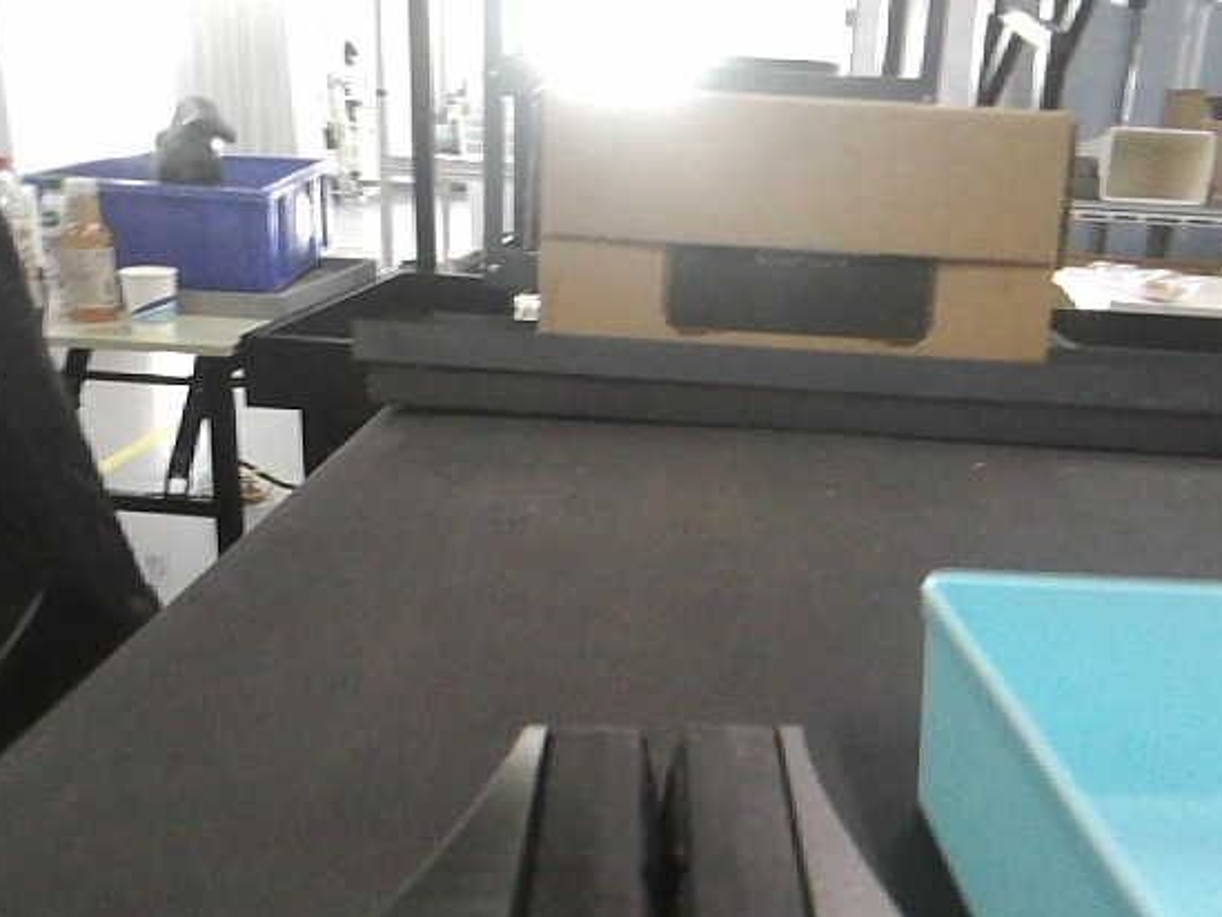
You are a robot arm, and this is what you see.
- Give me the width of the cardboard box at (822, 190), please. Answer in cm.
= 20.8
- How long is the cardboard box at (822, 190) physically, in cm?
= 44.9
